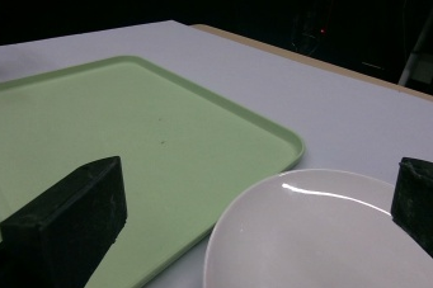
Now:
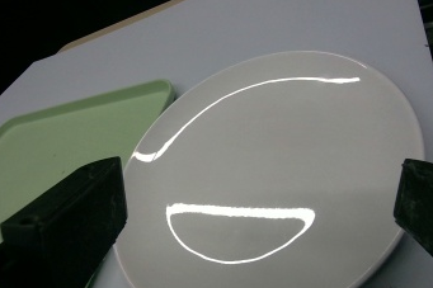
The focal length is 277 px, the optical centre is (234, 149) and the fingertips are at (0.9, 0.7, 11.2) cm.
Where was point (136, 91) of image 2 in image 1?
[265, 125]
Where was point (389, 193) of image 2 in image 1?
out of view
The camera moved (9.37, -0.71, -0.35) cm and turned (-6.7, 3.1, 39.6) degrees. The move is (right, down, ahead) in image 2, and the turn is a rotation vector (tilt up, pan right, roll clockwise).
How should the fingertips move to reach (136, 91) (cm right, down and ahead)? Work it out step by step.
Match in image 1: (265, 125)
Lens distortion: small
Corrected for the turn = (265, 125) rotated by (6.7, -3.1, -39.6) degrees = (218, 85)
Shift in x = 218 − 136 = 82 px
Pixels from centre = 218 − 234 = -16 px
Depth = (focal length × move right − pixels from centre × move ahead) / shift = (277 × 9.37 − (-16) × (-0.35)) / 82 = (2595.49 − 5.6) / 82 = 2589.89 / 82 = 31.6 cm
Right of the camera = (x − centre x) × depth / focal length = (136 − 234) × 31.6 / 277 = -11.2 cm
Down from the camera = (y − centre y) × depth / focal length = (91 − 149) × 31.6 / 277 = -6.6 cm
From the fingertips = (right, down, depth) − fingertips = (-11.2, -6.6, 31.6) − (0.9, 0.7, 11.2) = (-12.1, -7.3, 20.4) cm
Between the fingers? no
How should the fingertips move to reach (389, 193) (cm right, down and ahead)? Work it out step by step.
Match in image 1: out of view, so can't triangulate
Depth by eye ≈ 13.8 cm
Right of the camera = (x − centre x) × depth / focal length = (389 − 234) × 13.8 / 277 = 7.7 cm
Down from the camera = (y − centre y) × depth / focal length = (193 − 149) × 13.8 / 277 = 2.2 cm
From the fingertips = (right, down, depth) − fingertips = (7.7, 2.2, 13.8) − (0.9, 0.7, 11.2) = (6.8, 1.5, 2.6) cm
Between the fingers? no
